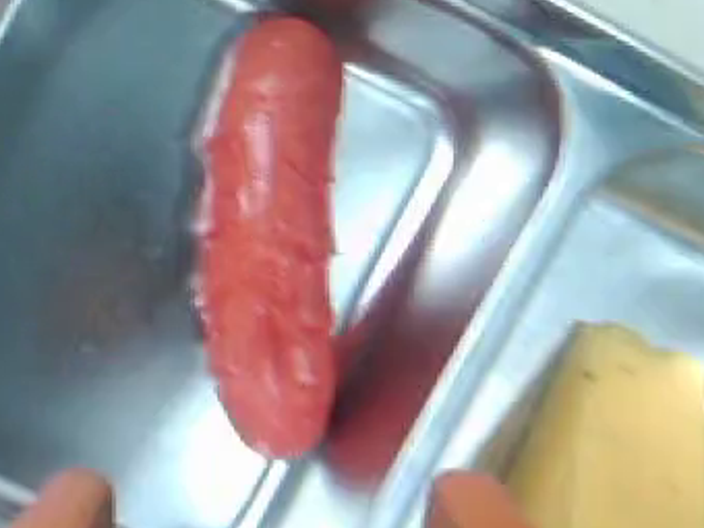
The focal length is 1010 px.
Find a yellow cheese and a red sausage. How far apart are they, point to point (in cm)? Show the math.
Yellow cheese: pixel (609, 475), depth ≈ 20.7 cm
Red sausage: pixel (266, 226), depth ≈ 20.5 cm
Offset across the image ≈ 8.6 cm
Depth offset = 20.7 - 20.5 = 0.2 cm
Straight-line distance = √(offset across the image² + depth offset²) = √(8.6² + 0.2²) = 8.6 cm
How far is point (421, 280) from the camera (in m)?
0.218
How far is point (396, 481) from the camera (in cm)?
20.1
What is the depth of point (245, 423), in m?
0.217
